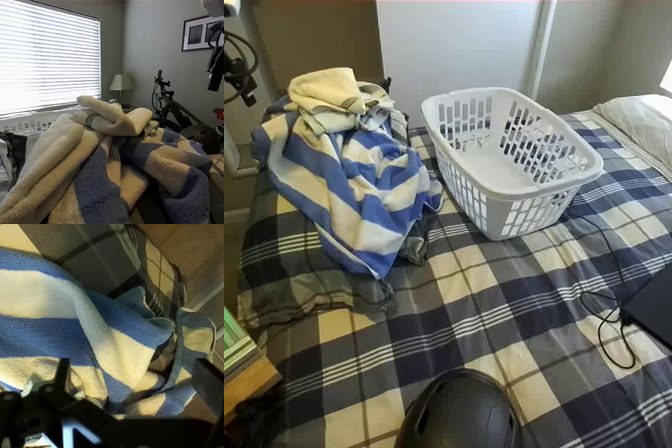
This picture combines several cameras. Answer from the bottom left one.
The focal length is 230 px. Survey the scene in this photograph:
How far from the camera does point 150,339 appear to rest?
1.069 ft

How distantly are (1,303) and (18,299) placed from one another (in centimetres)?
2.2

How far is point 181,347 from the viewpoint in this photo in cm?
49.7

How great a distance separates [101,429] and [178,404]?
1.200ft

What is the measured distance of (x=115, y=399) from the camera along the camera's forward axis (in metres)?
0.34

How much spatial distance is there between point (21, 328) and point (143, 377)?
222 mm

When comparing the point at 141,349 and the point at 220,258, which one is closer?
the point at 141,349

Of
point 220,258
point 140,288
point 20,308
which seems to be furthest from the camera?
point 220,258

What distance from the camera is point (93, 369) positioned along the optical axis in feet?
1.05

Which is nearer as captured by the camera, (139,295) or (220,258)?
(139,295)

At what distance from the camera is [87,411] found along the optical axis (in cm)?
9.1

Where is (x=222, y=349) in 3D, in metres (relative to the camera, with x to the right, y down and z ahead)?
(0.637, 0.075, 1.396)

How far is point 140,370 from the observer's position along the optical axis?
0.34m

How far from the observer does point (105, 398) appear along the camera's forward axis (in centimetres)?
33.3

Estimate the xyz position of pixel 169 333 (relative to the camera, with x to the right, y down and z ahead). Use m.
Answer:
(0.083, -0.004, 0.345)

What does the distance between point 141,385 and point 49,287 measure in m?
0.23

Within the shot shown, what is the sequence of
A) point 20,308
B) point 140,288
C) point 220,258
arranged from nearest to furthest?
point 20,308, point 140,288, point 220,258

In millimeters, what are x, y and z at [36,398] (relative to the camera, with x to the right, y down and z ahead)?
(-38, 31, 110)

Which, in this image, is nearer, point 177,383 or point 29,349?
point 29,349

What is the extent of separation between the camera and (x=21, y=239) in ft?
0.93

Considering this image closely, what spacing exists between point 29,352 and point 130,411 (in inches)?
7.73

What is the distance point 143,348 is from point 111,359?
5.1cm

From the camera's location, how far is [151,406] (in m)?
0.40
